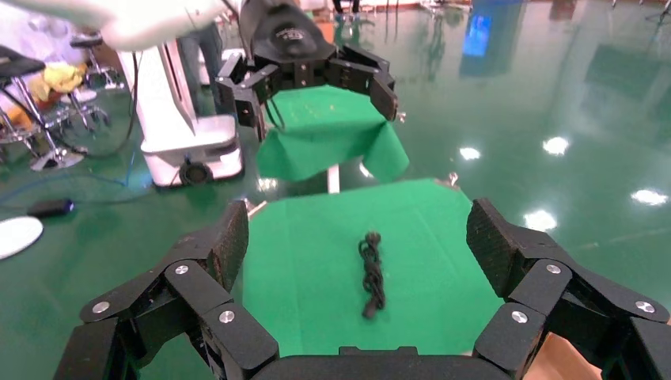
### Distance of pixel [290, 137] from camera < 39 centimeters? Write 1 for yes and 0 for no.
0

